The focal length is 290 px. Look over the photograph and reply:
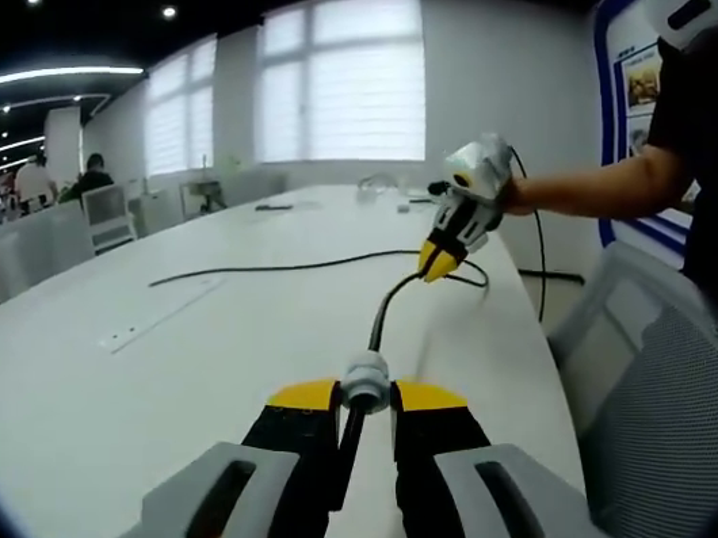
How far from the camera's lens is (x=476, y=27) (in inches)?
66.10

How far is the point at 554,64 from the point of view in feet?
5.12

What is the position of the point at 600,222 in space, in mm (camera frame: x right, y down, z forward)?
(2007, -347, 1727)

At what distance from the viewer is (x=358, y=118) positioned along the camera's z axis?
2.39m

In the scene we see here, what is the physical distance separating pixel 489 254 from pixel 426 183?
1.87 m

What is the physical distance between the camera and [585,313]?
293 mm

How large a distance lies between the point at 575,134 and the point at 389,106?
5.639 feet

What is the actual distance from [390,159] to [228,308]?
2323mm

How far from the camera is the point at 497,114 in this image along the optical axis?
6.416 ft

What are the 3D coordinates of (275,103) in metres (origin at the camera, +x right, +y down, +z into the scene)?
(-0.879, -1.704, 2.533)

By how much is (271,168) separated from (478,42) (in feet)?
7.90

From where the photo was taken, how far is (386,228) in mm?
917

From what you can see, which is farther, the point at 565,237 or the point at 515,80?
the point at 565,237

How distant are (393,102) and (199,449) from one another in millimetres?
2668

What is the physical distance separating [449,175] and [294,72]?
284.7 centimetres

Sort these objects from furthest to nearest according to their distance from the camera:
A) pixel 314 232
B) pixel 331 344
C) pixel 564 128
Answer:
pixel 564 128 > pixel 314 232 > pixel 331 344

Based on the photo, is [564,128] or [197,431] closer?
[197,431]

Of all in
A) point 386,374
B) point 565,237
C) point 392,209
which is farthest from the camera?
point 565,237

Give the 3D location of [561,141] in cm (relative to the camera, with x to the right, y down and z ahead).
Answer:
(174.8, -107.0, 183.1)

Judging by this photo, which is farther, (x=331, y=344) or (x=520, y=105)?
(x=520, y=105)

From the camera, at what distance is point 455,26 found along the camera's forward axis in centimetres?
173.4

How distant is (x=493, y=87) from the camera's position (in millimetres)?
1871

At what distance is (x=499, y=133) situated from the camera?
6.624ft
